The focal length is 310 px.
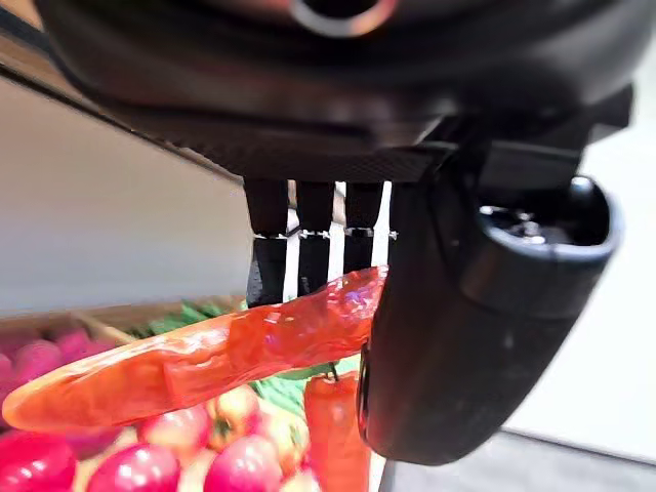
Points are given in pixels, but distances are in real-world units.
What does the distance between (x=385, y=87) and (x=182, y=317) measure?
66.7 centimetres

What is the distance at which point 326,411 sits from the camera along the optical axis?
166 millimetres

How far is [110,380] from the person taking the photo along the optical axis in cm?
11.4

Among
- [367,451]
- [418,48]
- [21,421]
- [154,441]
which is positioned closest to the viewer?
[418,48]

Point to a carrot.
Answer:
[196, 359]

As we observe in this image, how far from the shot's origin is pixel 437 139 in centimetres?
6.2

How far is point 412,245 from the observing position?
0.210ft

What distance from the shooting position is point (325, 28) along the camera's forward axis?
0.140 feet

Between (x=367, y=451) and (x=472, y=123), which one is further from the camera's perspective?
(x=367, y=451)

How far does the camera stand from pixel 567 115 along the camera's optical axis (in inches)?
1.94

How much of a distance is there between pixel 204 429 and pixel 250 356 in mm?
292

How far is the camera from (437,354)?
66 mm

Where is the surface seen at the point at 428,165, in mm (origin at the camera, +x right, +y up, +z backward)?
(19, 21, -70)

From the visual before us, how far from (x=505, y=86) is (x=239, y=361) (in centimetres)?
11.9

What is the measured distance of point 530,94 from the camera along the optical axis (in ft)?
0.156

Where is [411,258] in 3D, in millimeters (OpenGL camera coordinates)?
(14, 0, -65)

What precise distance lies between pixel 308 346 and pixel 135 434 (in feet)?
1.135

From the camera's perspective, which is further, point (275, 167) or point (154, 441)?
point (154, 441)
